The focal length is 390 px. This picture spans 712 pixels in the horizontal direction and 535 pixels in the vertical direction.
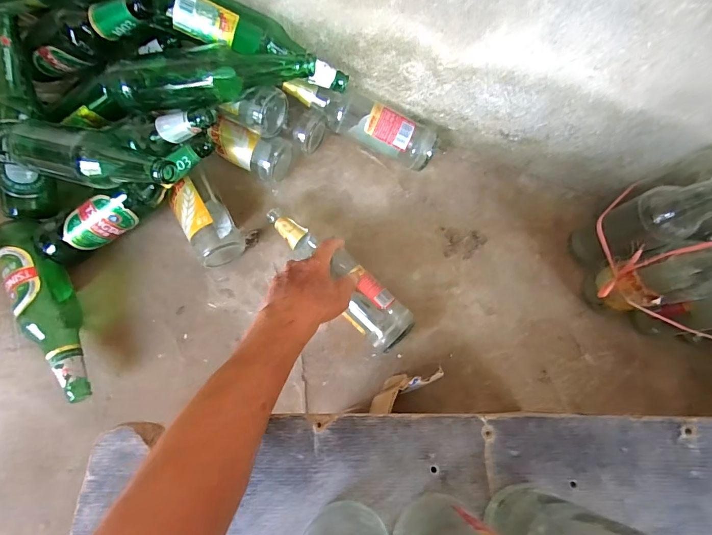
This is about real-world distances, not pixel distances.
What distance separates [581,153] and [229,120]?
537 millimetres

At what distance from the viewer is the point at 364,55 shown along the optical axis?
0.542m

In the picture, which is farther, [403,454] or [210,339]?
[210,339]

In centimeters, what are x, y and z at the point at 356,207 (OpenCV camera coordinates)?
(0.0, -9.9, 63.6)

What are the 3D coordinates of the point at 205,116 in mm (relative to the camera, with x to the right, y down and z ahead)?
(-196, -196, 502)

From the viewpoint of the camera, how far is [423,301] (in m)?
0.598

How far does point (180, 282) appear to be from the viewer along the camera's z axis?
584 millimetres

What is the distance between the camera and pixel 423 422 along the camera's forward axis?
329 millimetres

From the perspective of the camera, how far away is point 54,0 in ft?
1.613

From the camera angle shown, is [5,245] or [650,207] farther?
[5,245]

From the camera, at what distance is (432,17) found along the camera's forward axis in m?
0.460

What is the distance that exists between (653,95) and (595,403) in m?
0.420

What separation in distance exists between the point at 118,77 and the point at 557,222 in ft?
2.239

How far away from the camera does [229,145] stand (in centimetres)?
59.2

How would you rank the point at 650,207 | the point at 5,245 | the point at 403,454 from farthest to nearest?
the point at 5,245
the point at 650,207
the point at 403,454

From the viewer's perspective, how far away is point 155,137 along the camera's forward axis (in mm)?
518

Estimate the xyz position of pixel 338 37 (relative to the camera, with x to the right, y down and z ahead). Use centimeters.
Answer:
(-2.3, -31.4, 52.8)

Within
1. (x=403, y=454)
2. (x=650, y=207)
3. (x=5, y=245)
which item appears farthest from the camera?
(x=5, y=245)

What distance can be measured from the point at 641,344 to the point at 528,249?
0.721ft

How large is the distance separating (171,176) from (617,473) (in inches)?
20.52

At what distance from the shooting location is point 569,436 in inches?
13.18

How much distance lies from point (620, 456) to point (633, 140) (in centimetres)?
43.0
